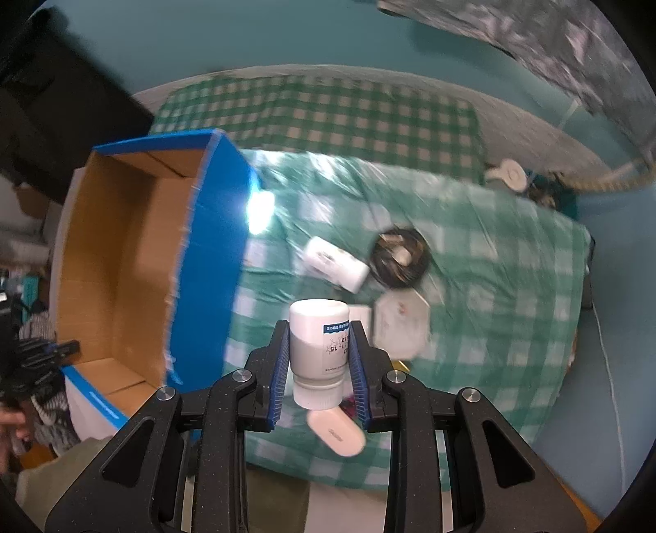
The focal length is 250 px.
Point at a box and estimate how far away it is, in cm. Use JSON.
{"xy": [123, 263], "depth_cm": 30.2}
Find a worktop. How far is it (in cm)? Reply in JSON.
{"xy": [513, 295], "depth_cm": 22.5}
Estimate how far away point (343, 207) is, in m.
0.26
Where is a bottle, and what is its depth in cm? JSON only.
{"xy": [336, 269], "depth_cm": 22.8}
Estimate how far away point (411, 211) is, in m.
0.25
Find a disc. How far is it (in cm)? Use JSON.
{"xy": [402, 256], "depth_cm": 22.2}
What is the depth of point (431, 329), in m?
0.24
